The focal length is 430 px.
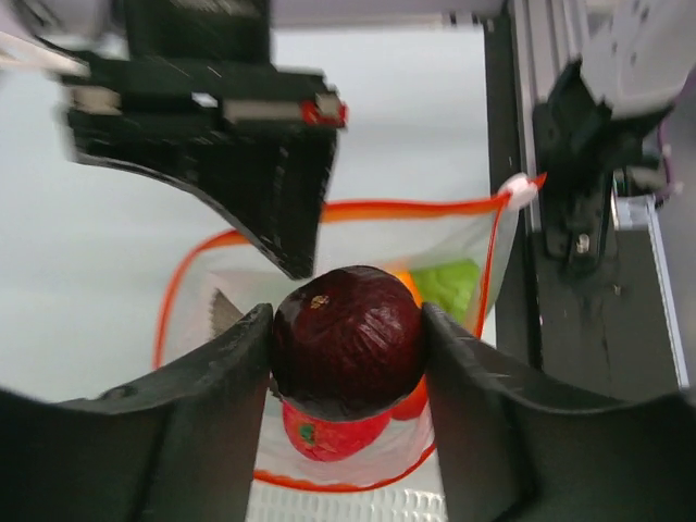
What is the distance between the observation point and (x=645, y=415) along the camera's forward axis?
0.038m

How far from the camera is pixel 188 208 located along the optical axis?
490 millimetres

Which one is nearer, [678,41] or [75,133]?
[75,133]

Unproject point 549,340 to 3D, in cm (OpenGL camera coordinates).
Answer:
(19.5, -7.9, -40.4)

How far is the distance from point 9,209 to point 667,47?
679 millimetres

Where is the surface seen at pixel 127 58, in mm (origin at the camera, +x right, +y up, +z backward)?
(-68, 62, -127)

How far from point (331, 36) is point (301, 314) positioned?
1.859 feet

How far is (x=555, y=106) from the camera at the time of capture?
1.218 feet

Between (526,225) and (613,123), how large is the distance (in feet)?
0.513

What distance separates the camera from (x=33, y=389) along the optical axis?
42.7 cm

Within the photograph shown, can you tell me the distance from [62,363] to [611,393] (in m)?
0.549

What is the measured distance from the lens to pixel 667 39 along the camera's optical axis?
0.261 m

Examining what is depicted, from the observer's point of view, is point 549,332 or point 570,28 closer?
point 549,332

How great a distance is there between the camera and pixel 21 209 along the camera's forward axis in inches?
20.10

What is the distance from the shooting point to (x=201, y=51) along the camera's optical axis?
0.435 ft

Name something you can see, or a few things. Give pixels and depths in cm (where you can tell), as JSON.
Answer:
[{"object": "dark red round fruit", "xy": [348, 332], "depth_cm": 11.7}, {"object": "green ball fruit", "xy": [449, 284]}]

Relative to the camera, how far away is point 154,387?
77 mm

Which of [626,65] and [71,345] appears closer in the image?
[626,65]
